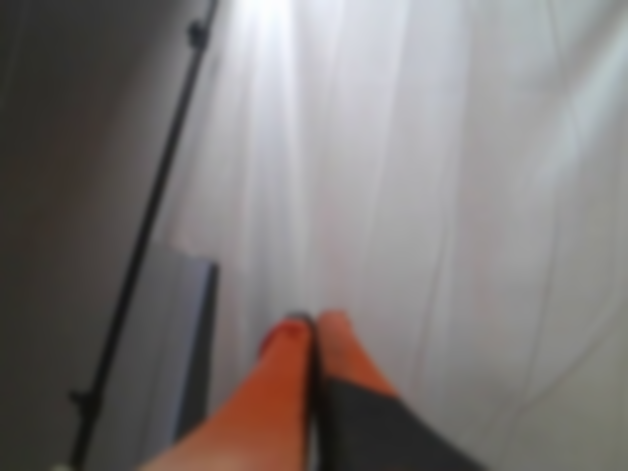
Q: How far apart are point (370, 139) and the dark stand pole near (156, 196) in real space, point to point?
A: 15.1 in
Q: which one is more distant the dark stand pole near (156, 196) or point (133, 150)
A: point (133, 150)
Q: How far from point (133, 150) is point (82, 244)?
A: 10.1 in
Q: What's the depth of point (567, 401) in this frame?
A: 30.5 in
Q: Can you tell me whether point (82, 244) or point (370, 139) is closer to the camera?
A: point (370, 139)
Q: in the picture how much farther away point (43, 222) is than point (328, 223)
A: 14.4 in
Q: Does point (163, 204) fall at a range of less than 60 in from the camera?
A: yes
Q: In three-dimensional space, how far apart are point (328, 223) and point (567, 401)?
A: 18.0 in
